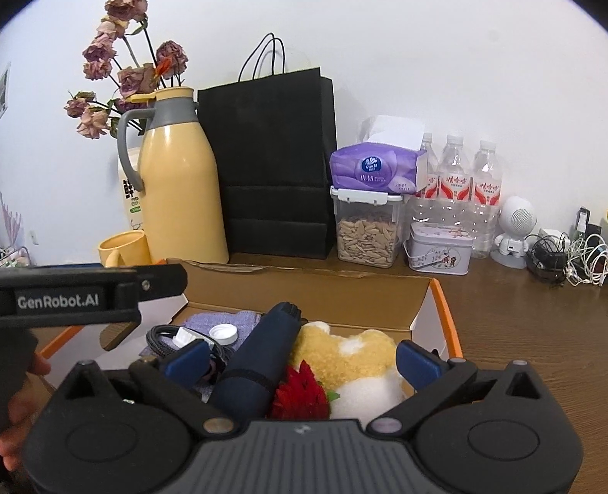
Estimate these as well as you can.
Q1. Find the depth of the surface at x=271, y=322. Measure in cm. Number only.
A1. 19.1

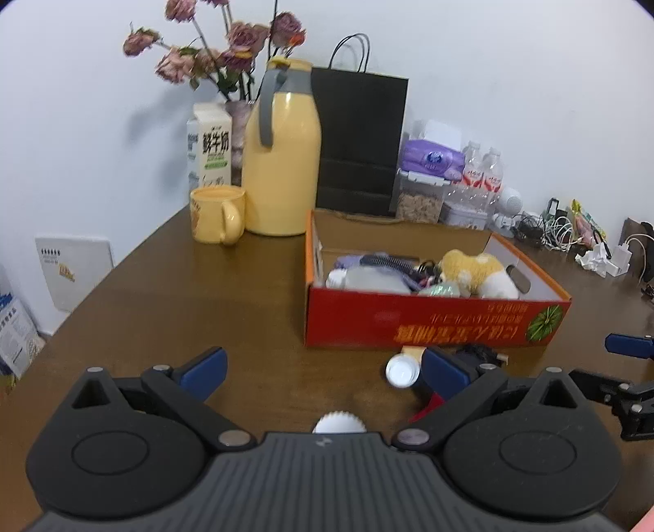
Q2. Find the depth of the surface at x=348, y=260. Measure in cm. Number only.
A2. 45.4

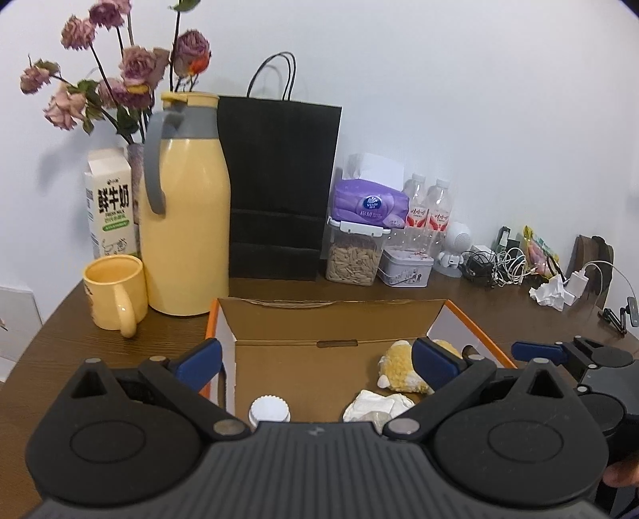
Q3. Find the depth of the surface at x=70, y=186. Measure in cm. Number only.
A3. 49.7

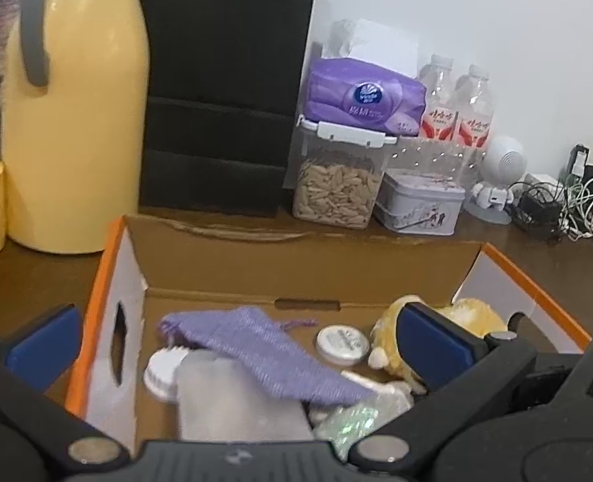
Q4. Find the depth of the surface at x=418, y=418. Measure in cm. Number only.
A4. 7.3

